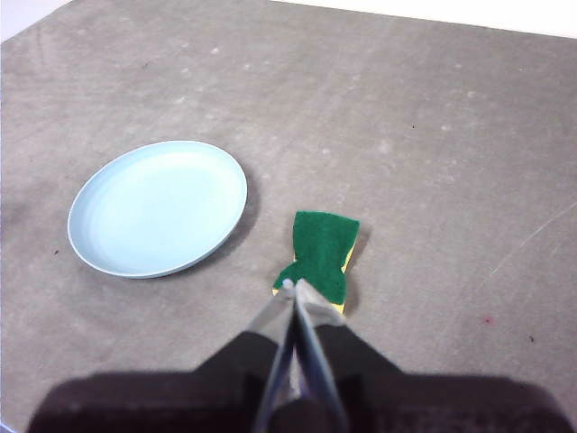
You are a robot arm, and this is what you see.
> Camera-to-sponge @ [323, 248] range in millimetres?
394 millimeters
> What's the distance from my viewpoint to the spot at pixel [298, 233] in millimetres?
411 millimeters
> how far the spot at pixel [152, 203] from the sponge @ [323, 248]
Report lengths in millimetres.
225 millimeters
